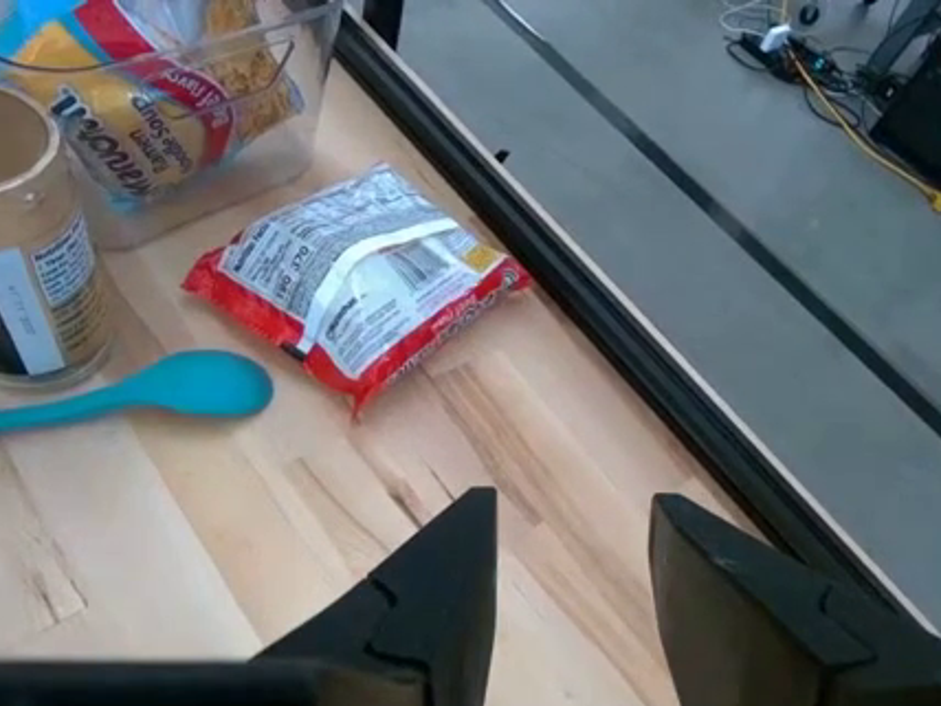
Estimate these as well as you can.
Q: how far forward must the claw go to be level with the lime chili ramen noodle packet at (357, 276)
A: ~9 in.
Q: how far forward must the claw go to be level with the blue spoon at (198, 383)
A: ~8 in.
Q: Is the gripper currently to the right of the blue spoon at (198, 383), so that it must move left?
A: Yep.
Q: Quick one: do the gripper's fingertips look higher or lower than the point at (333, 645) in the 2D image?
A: Higher.
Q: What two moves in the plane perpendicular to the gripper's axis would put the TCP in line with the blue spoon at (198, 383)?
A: 6 in left, 2 in down.
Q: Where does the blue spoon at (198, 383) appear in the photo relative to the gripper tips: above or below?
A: Above.
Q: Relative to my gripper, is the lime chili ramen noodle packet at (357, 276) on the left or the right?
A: Left.
